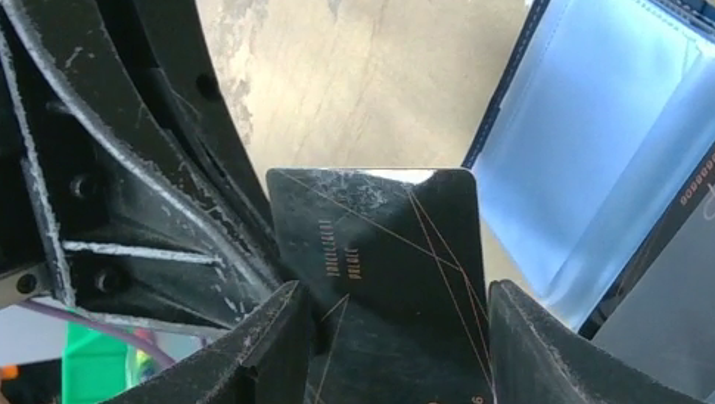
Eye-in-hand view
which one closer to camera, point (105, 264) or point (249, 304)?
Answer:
point (249, 304)
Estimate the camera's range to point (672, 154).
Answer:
16.2 centimetres
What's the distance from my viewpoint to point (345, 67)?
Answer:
34.2 centimetres
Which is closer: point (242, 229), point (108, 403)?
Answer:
point (108, 403)
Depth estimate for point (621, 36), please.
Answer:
17.4 centimetres
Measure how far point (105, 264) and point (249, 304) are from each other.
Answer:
5.5 centimetres
